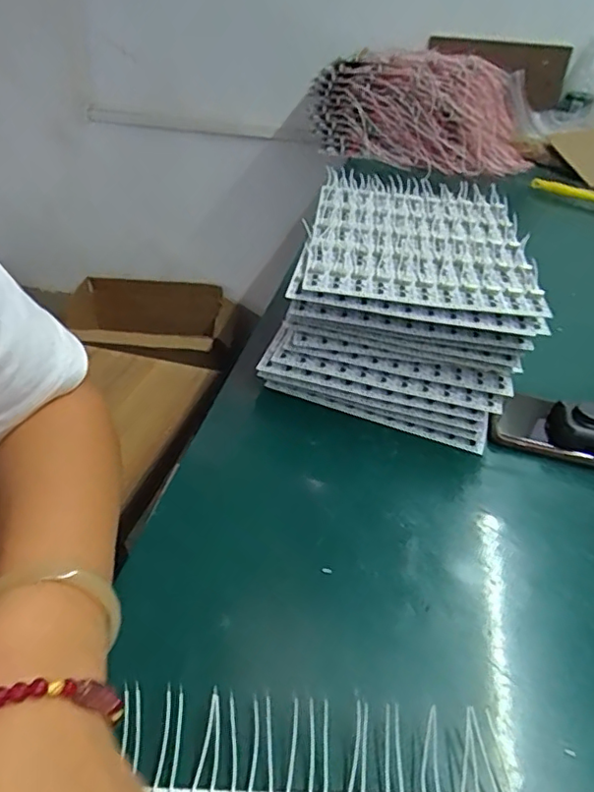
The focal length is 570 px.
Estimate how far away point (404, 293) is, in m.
0.504
